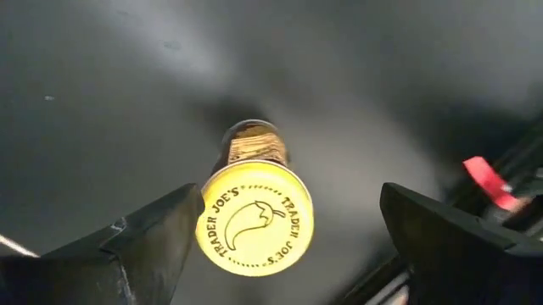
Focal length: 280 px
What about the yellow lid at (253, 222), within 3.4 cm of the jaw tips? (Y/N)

Y.

